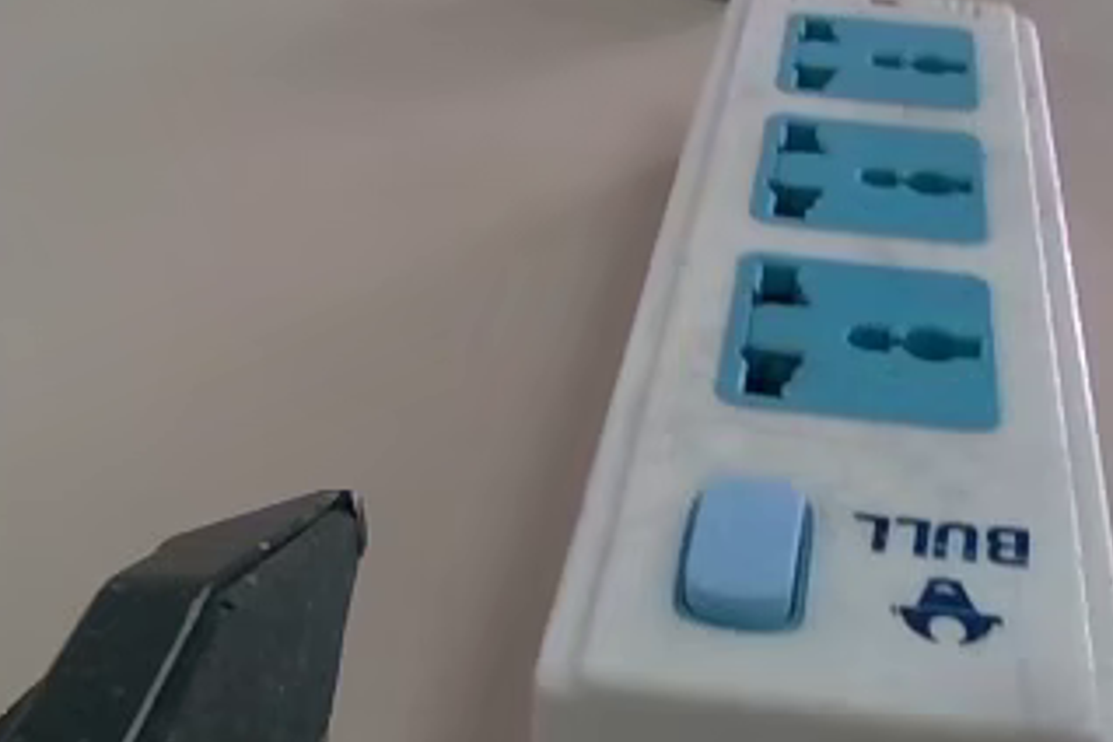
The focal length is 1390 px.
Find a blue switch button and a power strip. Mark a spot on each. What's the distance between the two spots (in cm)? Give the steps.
Blue switch button: at (743, 554), depth ≈ 13.5 cm
Power strip: at (845, 502), depth ≈ 14.5 cm
Gap in the image plane ≈ 1.2 cm
Depth gap = 14.5 - 13.5 = 1.0 cm
Straight-line distance = sqrt(gap in the image plane^2 + depth gap^2) = sqrt(1.2^2 + 1.0^2) = 1.6 cm
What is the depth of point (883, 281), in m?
0.174
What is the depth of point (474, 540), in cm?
18.8
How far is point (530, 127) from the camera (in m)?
0.278
